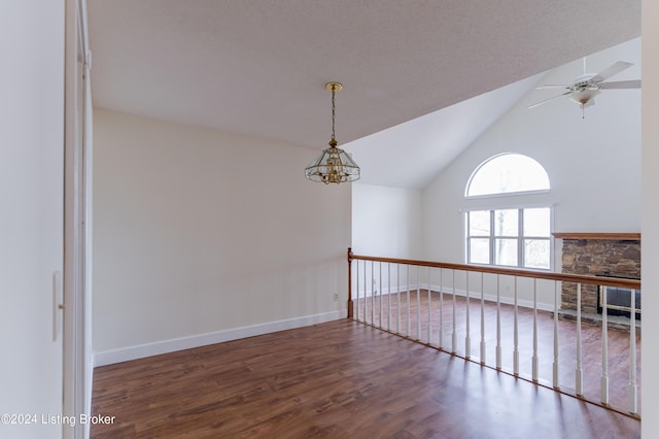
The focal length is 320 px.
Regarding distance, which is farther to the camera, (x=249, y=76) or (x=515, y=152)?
(x=515, y=152)

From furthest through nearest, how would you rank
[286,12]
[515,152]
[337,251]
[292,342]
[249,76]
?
1. [515,152]
2. [337,251]
3. [292,342]
4. [249,76]
5. [286,12]

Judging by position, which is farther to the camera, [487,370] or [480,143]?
[480,143]

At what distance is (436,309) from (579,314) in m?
3.20

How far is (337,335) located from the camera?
3814 millimetres

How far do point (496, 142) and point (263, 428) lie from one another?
252 inches

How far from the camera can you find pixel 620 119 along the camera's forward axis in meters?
4.93

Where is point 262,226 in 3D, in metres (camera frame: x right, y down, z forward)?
(-0.82, 0.08, 3.88)

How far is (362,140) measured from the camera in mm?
5391

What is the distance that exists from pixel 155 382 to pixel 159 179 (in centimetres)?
187

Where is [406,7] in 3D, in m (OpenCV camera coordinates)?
(0.40, -1.09, 1.65)

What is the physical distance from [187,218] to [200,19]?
2.14 m

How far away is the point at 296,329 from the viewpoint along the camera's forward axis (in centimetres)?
404

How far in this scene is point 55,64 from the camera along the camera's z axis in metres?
0.73

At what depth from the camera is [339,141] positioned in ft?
13.7

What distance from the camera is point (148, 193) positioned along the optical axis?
3.18 m

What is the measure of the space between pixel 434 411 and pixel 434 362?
863 mm

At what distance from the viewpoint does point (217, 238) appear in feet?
11.7

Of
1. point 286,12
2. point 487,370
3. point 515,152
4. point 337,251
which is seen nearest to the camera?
point 286,12

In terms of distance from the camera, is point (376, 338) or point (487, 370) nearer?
point (487, 370)

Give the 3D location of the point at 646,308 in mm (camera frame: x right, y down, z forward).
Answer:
(956, 269, 963)

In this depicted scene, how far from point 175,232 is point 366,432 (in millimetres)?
2560

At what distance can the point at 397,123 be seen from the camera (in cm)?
347
